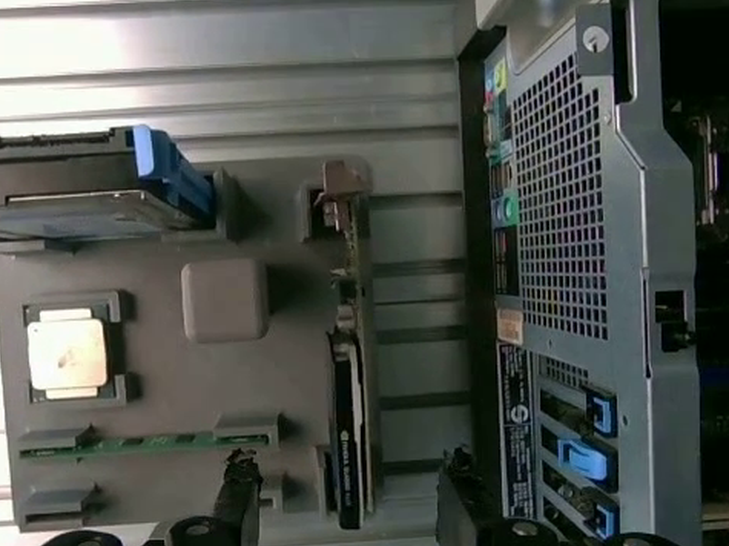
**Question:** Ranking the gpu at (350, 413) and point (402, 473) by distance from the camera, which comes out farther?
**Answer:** point (402, 473)

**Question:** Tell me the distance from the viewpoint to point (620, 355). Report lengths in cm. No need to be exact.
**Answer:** 22

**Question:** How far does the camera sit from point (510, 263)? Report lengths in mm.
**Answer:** 323

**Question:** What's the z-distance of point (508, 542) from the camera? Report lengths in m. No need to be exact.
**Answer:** 0.10

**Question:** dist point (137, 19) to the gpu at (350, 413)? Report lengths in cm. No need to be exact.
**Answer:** 26

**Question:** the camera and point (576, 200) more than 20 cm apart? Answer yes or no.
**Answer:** Yes.

